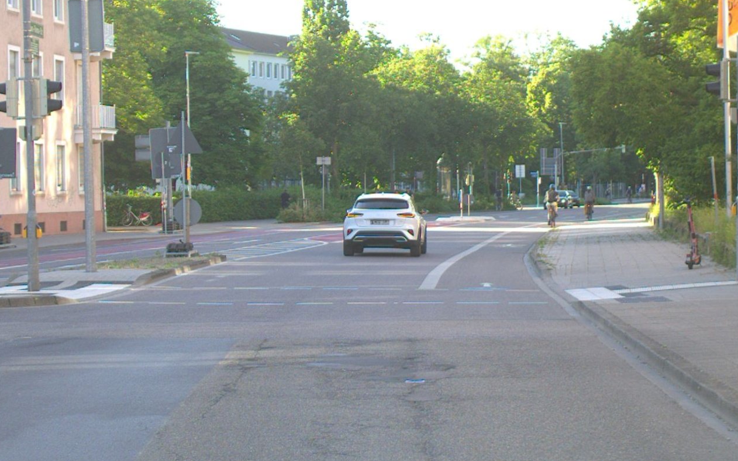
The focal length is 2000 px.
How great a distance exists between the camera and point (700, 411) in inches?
560

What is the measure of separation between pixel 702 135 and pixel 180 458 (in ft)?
138

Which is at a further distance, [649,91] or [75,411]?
[649,91]

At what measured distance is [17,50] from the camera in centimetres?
7274

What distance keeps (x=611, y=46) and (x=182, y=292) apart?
25671 mm

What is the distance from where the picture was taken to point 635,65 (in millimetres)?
52322

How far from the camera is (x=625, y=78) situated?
171ft

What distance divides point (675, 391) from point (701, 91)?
130 feet

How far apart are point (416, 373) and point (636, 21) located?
4205 centimetres

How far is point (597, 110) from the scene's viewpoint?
5332cm

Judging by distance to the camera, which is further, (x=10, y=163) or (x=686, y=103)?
(x=10, y=163)

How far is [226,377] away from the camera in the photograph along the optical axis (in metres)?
16.4

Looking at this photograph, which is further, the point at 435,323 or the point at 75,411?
the point at 435,323

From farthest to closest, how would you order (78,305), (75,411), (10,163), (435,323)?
(10,163) > (78,305) > (435,323) > (75,411)

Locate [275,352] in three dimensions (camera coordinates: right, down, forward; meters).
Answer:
(-0.89, 1.15, 18.93)

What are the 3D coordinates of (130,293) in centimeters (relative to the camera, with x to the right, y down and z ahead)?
(-343, 89, 2867)

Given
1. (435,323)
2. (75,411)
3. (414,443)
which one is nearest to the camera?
(414,443)

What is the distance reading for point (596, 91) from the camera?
52.3 meters

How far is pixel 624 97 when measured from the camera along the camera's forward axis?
52.8m

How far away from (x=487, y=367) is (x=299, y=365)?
1.65 m

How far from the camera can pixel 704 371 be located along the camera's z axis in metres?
15.7

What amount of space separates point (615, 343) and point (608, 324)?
2651mm

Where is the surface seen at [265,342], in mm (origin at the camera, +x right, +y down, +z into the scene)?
(-1035, 1112, 20076)
